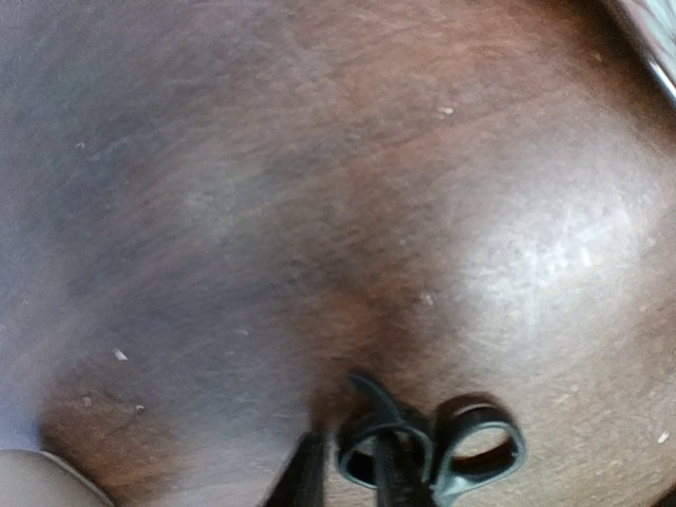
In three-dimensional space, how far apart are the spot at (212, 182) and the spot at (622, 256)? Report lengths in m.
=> Roughly 0.094 meters.
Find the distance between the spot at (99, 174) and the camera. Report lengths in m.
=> Roughly 0.070 meters.
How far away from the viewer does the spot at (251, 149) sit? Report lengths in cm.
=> Roughly 6.6 centimeters.
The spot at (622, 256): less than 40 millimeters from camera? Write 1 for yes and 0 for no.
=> 0
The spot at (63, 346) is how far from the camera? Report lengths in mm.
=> Roughly 93 millimeters.
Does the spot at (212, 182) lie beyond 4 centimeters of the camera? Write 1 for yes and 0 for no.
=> 1
